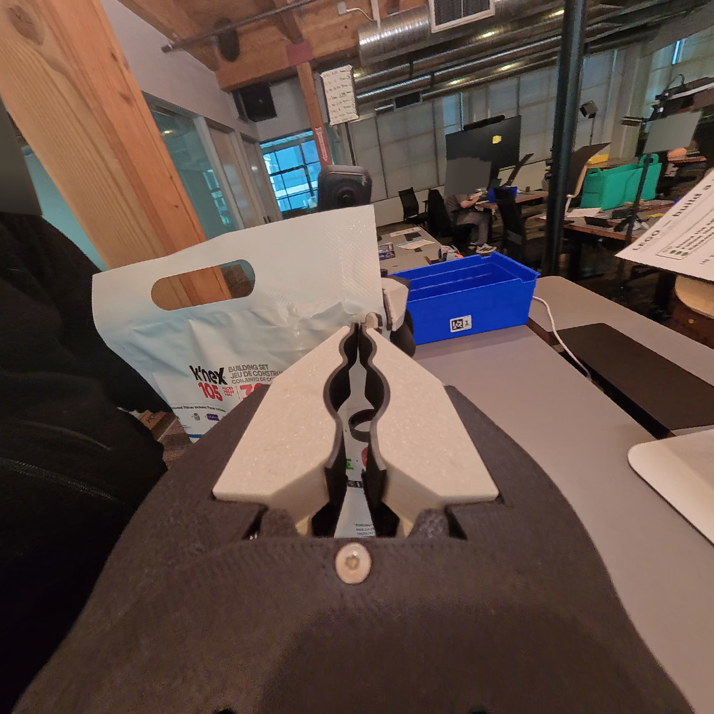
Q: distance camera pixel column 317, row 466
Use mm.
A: Approx. 69mm
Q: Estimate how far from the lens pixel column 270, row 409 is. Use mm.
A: Approx. 85mm
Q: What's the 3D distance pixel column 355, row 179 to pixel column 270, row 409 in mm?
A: Approx. 223mm
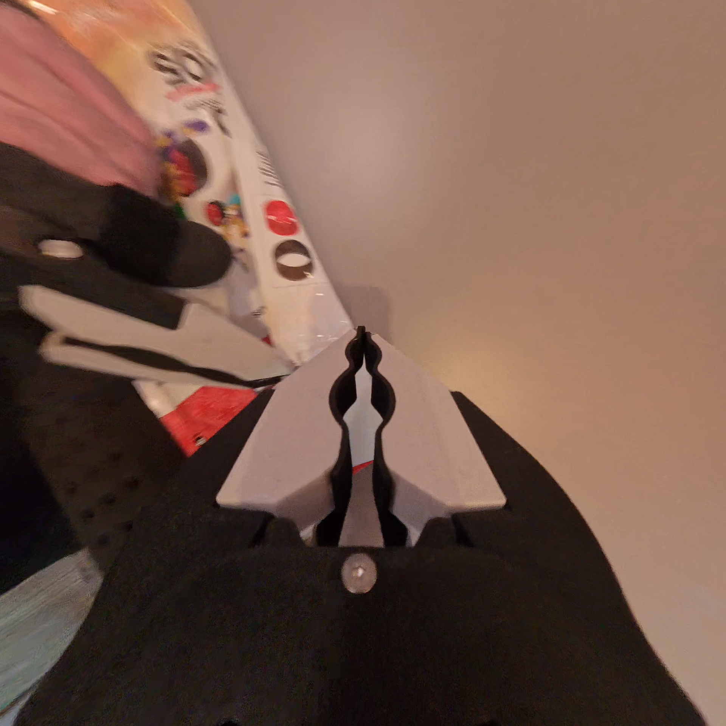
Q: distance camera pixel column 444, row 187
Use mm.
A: Approx. 188mm
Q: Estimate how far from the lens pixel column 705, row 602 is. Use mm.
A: Approx. 170mm
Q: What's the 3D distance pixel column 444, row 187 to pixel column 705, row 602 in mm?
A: Approx. 281mm
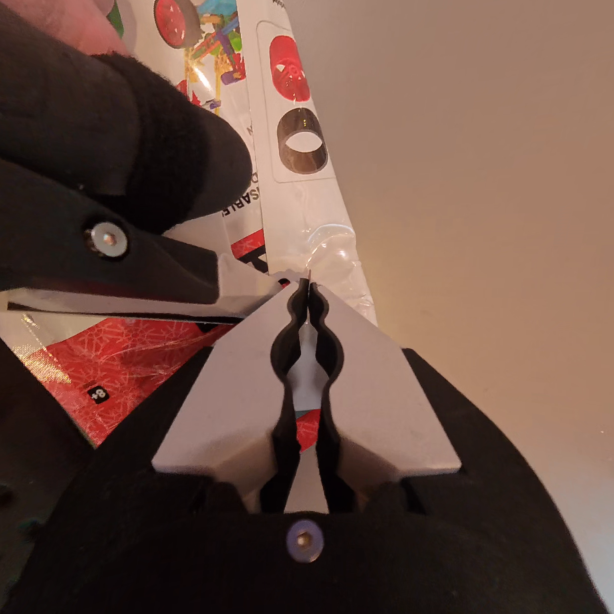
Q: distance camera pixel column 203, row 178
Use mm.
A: Approx. 78mm
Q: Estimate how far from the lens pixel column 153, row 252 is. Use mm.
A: Approx. 64mm
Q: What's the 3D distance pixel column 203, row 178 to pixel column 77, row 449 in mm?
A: Approx. 143mm
